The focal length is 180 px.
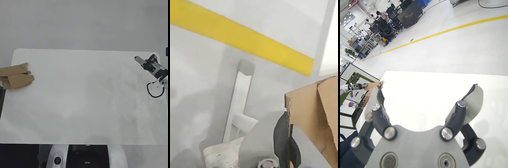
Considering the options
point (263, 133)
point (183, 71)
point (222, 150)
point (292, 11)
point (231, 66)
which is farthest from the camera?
point (292, 11)

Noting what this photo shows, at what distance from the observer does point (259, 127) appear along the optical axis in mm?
115

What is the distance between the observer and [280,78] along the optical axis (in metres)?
0.91

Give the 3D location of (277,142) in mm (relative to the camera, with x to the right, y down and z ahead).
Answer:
(14, 35, 105)

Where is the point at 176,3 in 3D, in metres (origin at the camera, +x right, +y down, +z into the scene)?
(-0.270, -0.279, 0.751)

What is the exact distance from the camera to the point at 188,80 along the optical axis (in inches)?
29.64

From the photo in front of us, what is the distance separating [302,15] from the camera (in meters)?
0.96

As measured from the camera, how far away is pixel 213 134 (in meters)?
0.78

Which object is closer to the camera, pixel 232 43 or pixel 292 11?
pixel 232 43

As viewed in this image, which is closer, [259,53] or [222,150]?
[222,150]

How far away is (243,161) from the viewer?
0.10 metres

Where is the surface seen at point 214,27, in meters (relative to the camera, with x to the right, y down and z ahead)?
(-0.149, -0.216, 0.798)

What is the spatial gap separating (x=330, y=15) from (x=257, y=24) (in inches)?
26.65

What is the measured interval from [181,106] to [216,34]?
31.8 centimetres

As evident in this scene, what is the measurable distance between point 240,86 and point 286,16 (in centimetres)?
41.0

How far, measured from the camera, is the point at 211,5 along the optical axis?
0.80 m

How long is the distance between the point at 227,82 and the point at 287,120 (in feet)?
2.29

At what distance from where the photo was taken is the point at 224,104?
80.1 cm

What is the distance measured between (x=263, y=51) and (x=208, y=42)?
0.24 metres

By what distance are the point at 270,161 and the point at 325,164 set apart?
0.03m

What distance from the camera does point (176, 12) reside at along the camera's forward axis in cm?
74.9

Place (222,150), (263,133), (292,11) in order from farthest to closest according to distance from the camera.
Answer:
1. (292,11)
2. (222,150)
3. (263,133)

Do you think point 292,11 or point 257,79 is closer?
point 257,79
